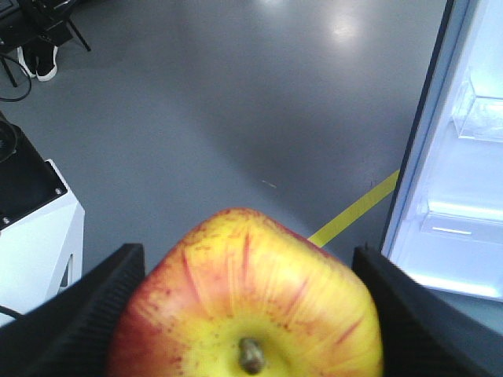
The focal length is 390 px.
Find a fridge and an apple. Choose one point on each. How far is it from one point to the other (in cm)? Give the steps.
Fridge: at (442, 237), depth: about 92.2 cm
Apple: at (245, 298), depth: about 8.6 cm
Offset across the image: about 46.7 cm
Depth offset = 92.2 - 8.6 = 83.6 cm
Straight-line distance = sqrt(offset across the image^2 + depth offset^2) = sqrt(46.7^2 + 83.6^2) = 95.8 cm
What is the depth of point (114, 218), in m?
1.476
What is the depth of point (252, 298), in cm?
8.6
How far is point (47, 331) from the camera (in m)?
0.069
